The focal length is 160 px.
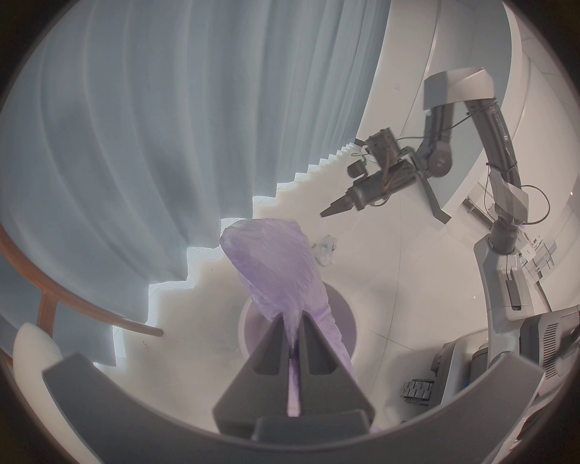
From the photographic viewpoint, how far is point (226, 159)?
456 mm

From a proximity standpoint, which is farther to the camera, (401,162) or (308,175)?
(308,175)

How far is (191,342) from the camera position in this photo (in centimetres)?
36.5

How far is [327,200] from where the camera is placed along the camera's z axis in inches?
35.86

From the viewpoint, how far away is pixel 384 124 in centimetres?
156.3

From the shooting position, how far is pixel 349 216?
0.844 meters

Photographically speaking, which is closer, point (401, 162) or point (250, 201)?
point (401, 162)

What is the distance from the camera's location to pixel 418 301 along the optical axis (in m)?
0.543

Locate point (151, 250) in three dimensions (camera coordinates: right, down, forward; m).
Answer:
(-0.345, 0.047, 0.311)

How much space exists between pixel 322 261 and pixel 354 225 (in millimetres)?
329

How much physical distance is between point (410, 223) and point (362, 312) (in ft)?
2.539

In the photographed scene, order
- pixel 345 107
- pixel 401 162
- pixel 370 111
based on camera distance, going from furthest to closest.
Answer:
pixel 370 111, pixel 345 107, pixel 401 162

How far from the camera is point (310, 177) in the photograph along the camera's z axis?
106.9 cm

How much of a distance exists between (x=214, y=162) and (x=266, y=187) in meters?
0.324

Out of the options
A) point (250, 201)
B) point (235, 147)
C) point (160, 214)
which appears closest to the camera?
point (160, 214)

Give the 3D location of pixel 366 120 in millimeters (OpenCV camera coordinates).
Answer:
(988, -1440, 1623)

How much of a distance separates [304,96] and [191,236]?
750 millimetres

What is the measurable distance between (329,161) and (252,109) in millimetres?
1107

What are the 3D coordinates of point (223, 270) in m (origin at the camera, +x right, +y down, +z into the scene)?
(-0.244, 0.140, 0.541)

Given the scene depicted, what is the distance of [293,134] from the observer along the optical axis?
688mm

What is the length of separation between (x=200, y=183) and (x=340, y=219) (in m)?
0.679

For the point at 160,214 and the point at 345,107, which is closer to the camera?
the point at 160,214

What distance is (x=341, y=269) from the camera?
613 mm
